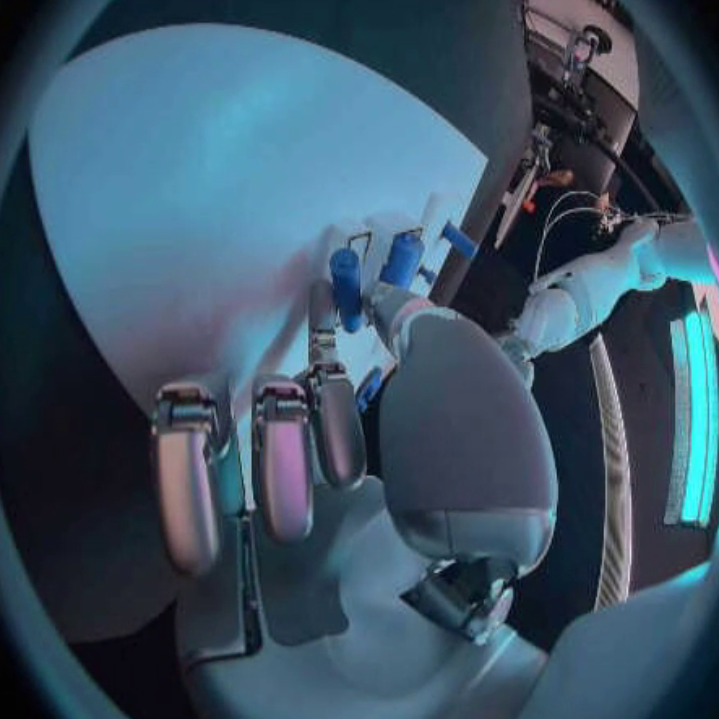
i need the depth for the spot at column 237, row 216
I need it in centimeters. A rough figure will do. Answer: 7 centimeters
i need the depth for the spot at column 515, row 203
I need it in centimeters. A rough figure will do. Answer: 111 centimeters
i need the depth for the spot at column 302, row 210
I need it in centimeters. A rough figure will do. Answer: 9 centimeters
i need the depth for the spot at column 422, row 166
I need it in centimeters. A rough figure will do. Answer: 14 centimeters
